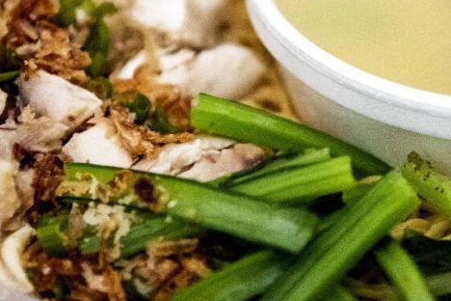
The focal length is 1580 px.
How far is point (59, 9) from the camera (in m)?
0.32
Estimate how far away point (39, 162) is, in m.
0.29
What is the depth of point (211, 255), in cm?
28.0
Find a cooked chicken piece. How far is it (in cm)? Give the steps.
Position in the image: (204, 69)
Edge pixels: (119, 68), (263, 71)
Apparent size = √((263 − 119)² + (71 − 68)²) = 144 px
Physical size ≈ 3.0 cm
Distance from the camera = focal length × physical size ÷ apparent size = 1580 × 3.0 ÷ 144 = 32.9 cm
